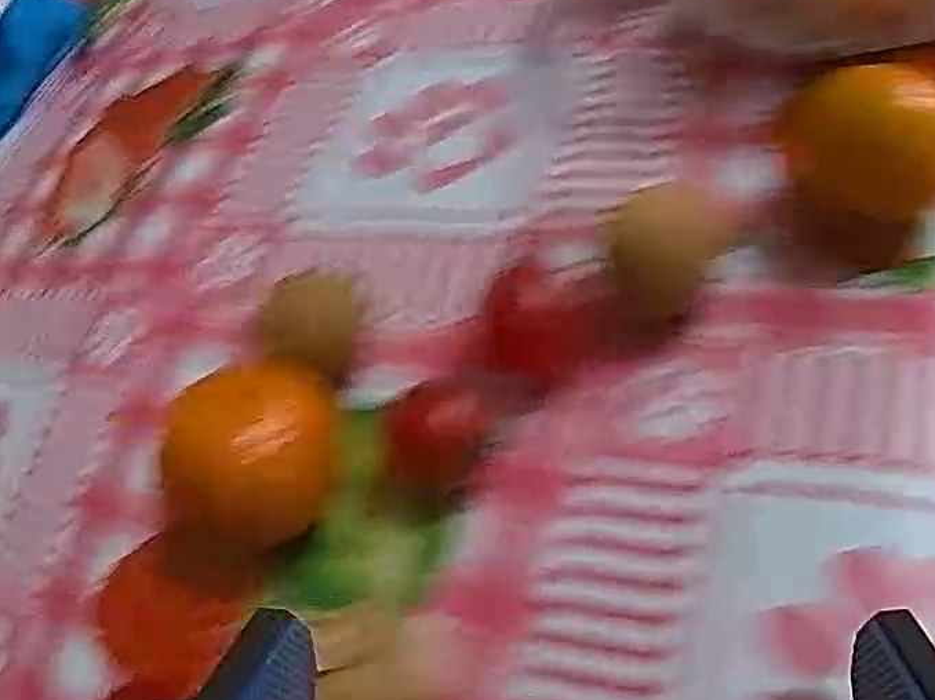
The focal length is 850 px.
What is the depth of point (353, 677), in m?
0.128
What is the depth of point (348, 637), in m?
0.136
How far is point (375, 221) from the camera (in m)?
0.211
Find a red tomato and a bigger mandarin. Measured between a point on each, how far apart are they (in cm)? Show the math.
Red tomato: at (437, 425), depth ≈ 15.5 cm
Bigger mandarin: at (246, 449), depth ≈ 14.9 cm
Difference in the image plane ≈ 3.6 cm
Depth difference = 15.5 - 14.9 = 0.6 cm
Total distance = √(difference in the image plane² + depth difference²) = √(3.6² + 0.6²) = 3.6 cm
